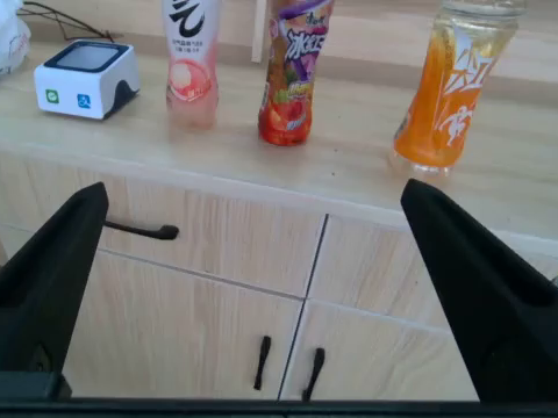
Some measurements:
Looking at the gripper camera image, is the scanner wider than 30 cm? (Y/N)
N.

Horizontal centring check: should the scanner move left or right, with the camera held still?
right

